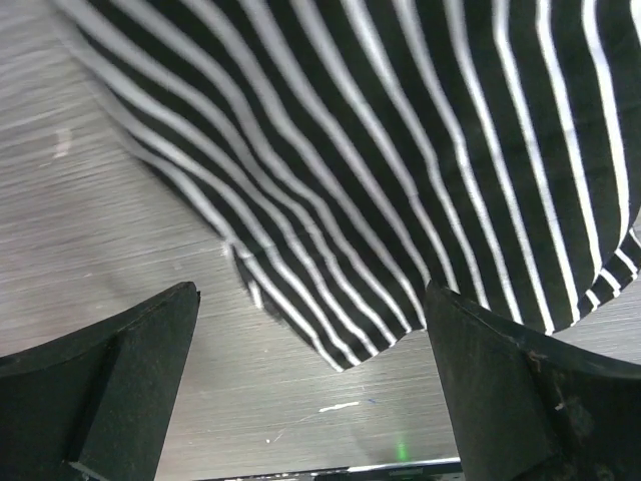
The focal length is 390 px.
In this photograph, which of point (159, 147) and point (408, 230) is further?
point (408, 230)

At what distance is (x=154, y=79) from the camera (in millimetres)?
120

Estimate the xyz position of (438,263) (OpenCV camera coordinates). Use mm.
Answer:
(57, 8, 184)

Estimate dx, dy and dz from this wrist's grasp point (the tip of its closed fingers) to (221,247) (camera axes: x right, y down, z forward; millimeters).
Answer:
(-39, -17, 23)

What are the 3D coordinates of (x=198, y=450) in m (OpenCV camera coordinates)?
(-0.108, 0.190, 0.361)

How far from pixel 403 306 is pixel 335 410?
0.138m

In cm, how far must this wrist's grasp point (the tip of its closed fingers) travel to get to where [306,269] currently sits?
3.6

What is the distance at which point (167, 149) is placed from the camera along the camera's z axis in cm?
13.8

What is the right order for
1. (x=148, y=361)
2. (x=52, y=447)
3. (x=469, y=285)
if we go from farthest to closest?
(x=469, y=285), (x=148, y=361), (x=52, y=447)

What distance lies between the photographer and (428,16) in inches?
4.30

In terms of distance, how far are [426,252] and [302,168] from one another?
71mm

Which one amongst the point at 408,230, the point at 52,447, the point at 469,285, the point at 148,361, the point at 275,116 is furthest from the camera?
the point at 469,285

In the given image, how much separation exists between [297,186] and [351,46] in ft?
0.176

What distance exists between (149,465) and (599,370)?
11.1 cm

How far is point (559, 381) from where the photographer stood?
6.8 cm

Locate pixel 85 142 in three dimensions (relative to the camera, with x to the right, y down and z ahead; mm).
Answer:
(-80, -35, 135)

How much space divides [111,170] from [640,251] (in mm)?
228

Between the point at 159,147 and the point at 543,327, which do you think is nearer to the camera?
the point at 159,147

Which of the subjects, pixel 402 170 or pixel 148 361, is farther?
pixel 402 170

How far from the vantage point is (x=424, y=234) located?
0.559ft

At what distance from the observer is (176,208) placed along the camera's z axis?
15.7cm

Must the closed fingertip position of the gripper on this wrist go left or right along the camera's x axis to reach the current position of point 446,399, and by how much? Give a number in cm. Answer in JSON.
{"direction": "right", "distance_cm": 4.5}

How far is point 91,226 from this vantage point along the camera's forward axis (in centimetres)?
16.3

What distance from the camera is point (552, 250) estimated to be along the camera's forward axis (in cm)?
17.8

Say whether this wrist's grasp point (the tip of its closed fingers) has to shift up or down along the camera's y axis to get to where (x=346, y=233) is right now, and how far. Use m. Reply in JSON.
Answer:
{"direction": "up", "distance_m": 0.023}

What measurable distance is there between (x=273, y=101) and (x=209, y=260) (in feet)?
0.269

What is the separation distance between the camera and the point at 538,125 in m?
0.134
